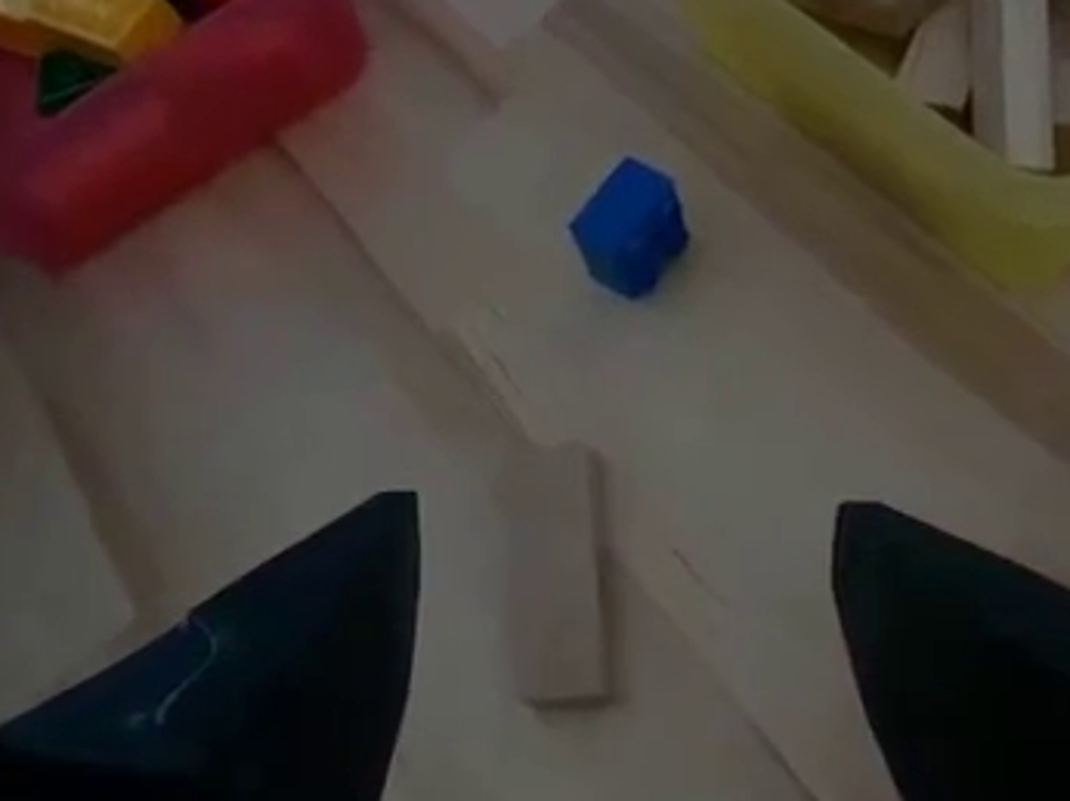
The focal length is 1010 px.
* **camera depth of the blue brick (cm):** 32
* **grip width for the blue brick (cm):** 4
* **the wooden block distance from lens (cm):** 29
